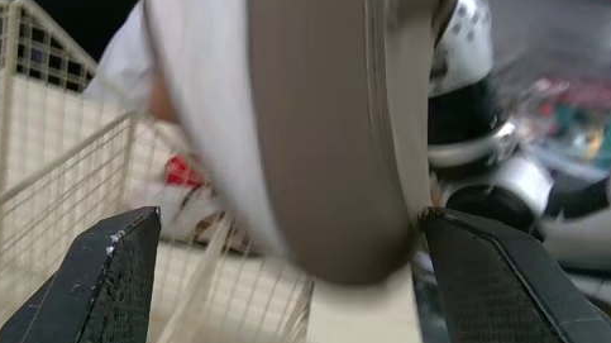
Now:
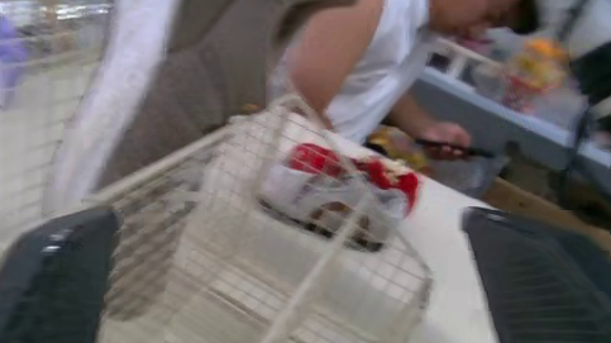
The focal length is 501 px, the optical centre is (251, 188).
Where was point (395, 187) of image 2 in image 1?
hidden
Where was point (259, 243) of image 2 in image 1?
hidden
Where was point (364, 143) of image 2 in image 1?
hidden
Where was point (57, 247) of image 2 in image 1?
on the gripper
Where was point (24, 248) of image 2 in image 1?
on the gripper
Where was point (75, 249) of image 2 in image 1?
on the gripper
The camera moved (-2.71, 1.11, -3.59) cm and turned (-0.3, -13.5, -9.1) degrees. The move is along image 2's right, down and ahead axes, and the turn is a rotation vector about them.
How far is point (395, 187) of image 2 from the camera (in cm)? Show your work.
Same point in image 1: hidden, so can't triangulate
Depth ≈ 57.5 cm
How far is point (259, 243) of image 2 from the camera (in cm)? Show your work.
Same point in image 1: hidden, so can't triangulate
Depth ≈ 48.4 cm
